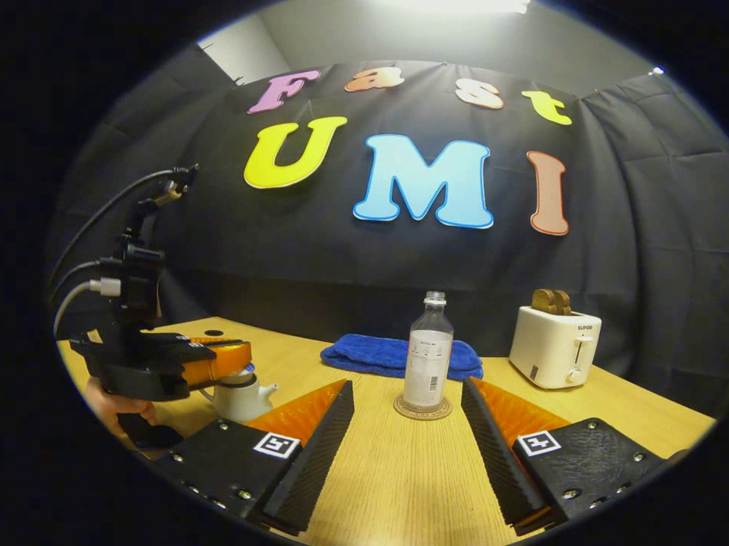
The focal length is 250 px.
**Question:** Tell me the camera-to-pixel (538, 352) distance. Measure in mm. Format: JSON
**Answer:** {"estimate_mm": 337}

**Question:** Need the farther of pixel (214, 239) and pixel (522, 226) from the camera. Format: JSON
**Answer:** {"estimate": "pixel (214, 239)"}

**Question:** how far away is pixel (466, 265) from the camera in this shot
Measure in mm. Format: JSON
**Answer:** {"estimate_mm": 539}

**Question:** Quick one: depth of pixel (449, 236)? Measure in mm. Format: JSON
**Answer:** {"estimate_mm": 545}

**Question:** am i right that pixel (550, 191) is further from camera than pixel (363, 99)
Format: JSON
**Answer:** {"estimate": false}

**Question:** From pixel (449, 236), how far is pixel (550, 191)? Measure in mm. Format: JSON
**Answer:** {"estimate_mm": 379}

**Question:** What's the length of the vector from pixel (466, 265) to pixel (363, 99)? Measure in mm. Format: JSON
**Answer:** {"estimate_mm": 707}

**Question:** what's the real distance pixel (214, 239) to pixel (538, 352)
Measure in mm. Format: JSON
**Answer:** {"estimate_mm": 897}

